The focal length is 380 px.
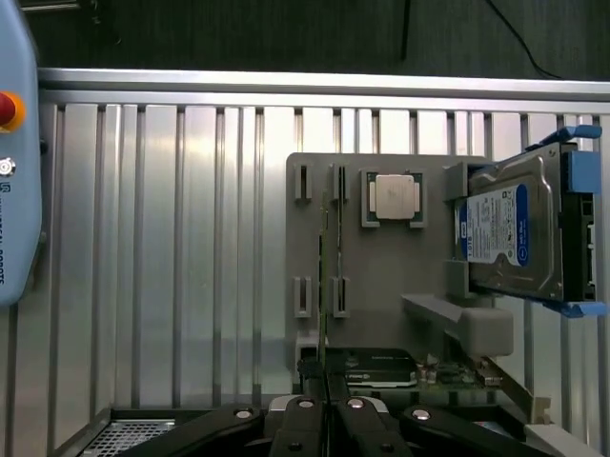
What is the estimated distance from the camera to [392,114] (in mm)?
389

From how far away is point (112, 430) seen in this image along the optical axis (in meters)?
0.338

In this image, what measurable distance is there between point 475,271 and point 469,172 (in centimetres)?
9.3

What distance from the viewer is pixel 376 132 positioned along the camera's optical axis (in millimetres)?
390

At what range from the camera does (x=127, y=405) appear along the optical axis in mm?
364

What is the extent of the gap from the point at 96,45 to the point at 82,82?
107.1cm

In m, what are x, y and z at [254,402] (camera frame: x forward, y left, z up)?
(0.370, 0.050, -0.168)

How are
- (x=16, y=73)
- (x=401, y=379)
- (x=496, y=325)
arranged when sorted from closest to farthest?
(x=496, y=325), (x=401, y=379), (x=16, y=73)

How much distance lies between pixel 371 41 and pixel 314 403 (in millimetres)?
1383

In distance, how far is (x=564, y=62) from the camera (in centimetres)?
132.1

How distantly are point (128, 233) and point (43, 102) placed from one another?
0.158m

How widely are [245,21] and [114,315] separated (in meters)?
1.192

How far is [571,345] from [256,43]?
1.228 m

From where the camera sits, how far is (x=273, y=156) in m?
0.380

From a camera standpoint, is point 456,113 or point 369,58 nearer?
point 456,113

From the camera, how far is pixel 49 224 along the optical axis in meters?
0.366

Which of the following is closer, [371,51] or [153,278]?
[153,278]

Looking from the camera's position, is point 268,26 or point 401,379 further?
point 268,26

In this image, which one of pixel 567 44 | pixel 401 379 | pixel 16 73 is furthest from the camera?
pixel 567 44

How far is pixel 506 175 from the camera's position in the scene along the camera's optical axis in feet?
0.936

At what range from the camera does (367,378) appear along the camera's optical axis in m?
0.296

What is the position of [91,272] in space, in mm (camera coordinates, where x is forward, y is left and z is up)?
(368, 211, -39)

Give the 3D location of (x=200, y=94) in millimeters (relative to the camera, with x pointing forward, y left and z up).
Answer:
(380, 105, 141)
